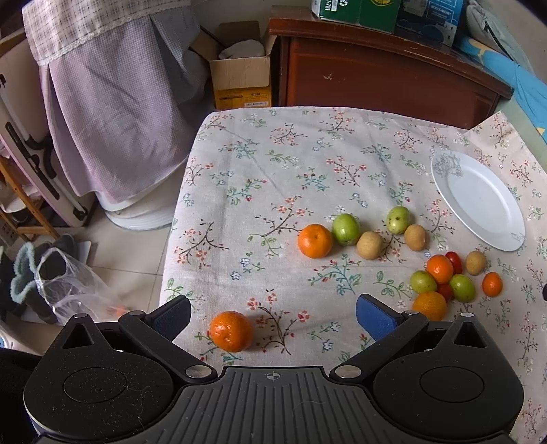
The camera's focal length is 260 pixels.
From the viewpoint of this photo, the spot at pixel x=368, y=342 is 20.2 centimeters away.
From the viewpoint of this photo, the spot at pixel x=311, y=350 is 20.0 centimeters away.
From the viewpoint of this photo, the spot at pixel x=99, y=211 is 69.9 centimeters away.
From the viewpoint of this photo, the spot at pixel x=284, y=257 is 25.1 centimeters away.
